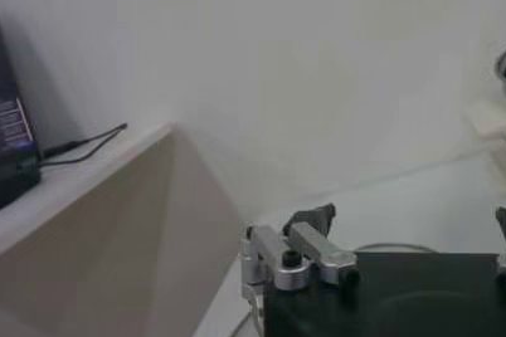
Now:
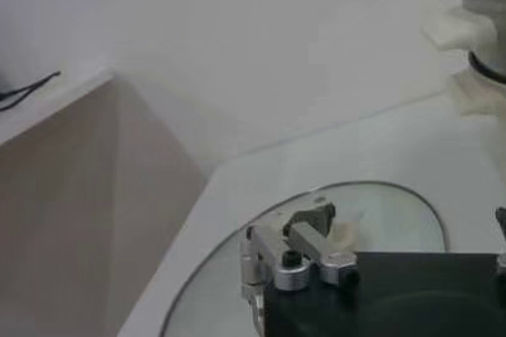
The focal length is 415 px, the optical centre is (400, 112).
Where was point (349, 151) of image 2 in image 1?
[386, 209]
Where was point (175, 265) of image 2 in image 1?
[219, 319]
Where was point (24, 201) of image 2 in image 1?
[82, 240]
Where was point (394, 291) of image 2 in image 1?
on the gripper
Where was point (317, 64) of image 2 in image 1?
[358, 122]
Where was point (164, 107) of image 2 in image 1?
[213, 158]
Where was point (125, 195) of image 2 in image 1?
[171, 239]
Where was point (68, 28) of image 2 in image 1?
[136, 85]
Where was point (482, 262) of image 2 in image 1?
on the gripper
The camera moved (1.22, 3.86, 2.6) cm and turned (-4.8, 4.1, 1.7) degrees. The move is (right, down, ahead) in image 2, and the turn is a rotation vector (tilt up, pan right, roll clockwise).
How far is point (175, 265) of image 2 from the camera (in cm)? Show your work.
In image 1: (219, 319)
Lens distortion: small
Without the rotation = (219, 319) rotated by (4.8, -4.1, -1.7) degrees = (196, 289)
Parallax in y = 289 - 265 = 24 px
Pixels from centre = 289 - 112 = 177 px
Depth = (focal length * move down - pixels from centre * move ahead) / parallax = (415 * 3.86 - 177 * 2.6) / 24 = (1601.9 - 460.2) / 24 = 1141.7 / 24 = 47.6 cm
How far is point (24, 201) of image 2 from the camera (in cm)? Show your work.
In image 1: (82, 240)
Lens distortion: too large to triangulate
Depth by eye: about 71.0 cm
